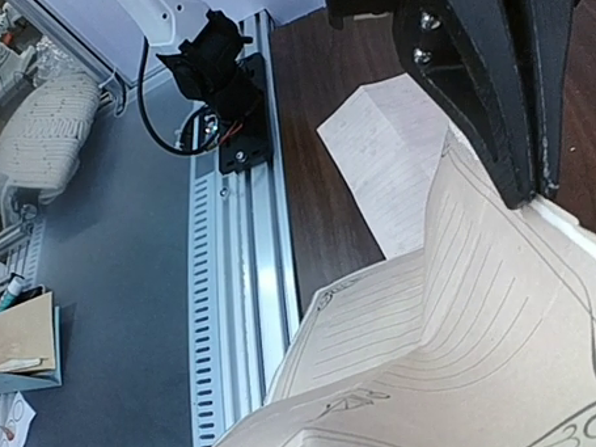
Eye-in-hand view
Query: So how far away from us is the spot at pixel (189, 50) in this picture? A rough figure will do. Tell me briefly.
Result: Looks like 42 cm.
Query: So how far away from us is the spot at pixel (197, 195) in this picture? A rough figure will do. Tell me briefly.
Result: Looks like 53 cm.
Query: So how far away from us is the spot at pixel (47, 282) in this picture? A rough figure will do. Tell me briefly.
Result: Looks like 61 cm.
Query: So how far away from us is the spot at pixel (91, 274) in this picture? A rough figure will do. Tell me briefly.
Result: Looks like 57 cm.
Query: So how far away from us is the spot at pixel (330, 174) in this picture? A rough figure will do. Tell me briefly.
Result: Looks like 46 cm.
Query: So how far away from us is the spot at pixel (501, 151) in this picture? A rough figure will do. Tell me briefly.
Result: Looks like 12 cm.
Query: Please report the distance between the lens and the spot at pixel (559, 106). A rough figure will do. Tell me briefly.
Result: About 11 cm from the camera.
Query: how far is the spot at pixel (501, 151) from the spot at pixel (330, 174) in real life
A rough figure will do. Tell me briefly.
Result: 35 cm or so.
